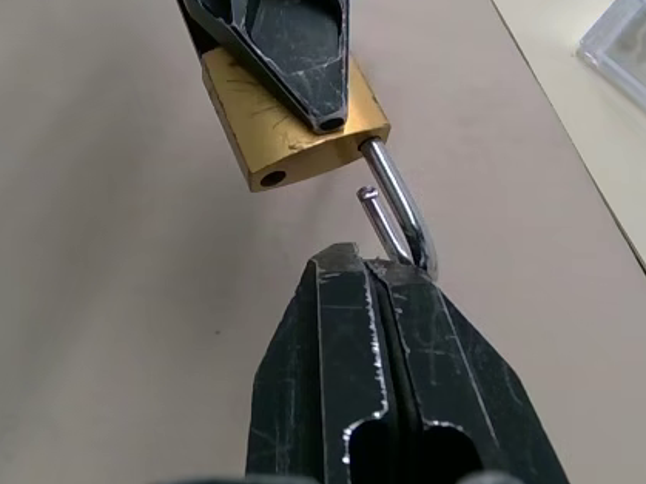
how far is it the point at column 276, row 464 to the point at column 287, row 159
1. 5.1 cm 2. 3.0 cm
1
Is the point at column 577, row 358 nearer to the point the photo was taken from than the point at column 148, row 416?
1. Yes 2. No
2
Can you tell how much farther the camera is from the point at column 60, row 102 than from the point at column 276, row 464?
1. 8.6 cm 2. 13.7 cm
2
